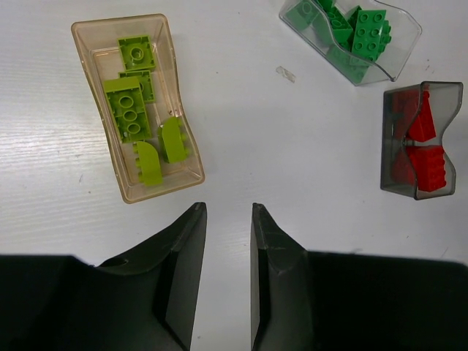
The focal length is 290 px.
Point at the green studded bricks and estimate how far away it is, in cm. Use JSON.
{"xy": [369, 33], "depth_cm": 35.4}
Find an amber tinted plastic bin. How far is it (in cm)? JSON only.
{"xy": [164, 69], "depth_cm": 31.5}
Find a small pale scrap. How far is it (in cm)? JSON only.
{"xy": [284, 73], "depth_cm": 37.2}
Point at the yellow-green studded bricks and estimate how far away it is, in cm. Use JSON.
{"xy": [128, 110], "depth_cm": 27.5}
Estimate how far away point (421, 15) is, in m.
0.434
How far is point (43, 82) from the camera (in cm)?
28.5
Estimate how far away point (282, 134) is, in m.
0.382
